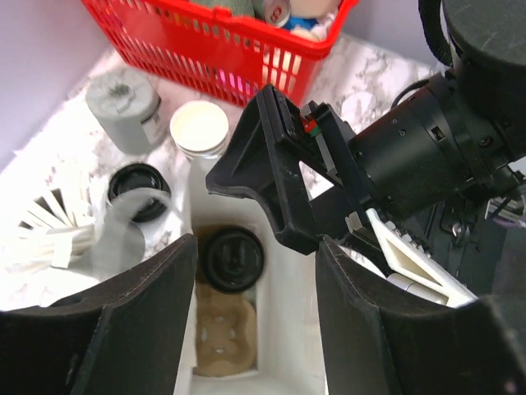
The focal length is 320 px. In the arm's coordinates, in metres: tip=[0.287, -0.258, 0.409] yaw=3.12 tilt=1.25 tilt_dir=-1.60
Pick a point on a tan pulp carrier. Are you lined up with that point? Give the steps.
Tan pulp carrier: at (220, 337)
Spot straight below the gripper: (255, 301)
Error right in the image ≈ -0.050 m
Error up in the image ≈ -0.050 m
Image right, in the arm's axes = (cos(yaw), sin(yaw)) = (cos(3.12), sin(3.12)) = (-1.000, 0.022)
Image up, in the arm's axes = (-sin(yaw), cos(yaw)) = (-0.022, -1.000)
Move = error right · image right + error up · image up = -0.050 · (-1.000, 0.022) + (-0.050) · (-0.022, -1.000) = (0.051, 0.049) m
Goal = tip + move = (0.287, -0.258) + (0.051, 0.049) = (0.338, -0.209) m
Length of the move = √(0.051² + 0.049²) = 0.071 m
Lined up (within 0.02 m)? 0.071 ≥ 0.02, so no
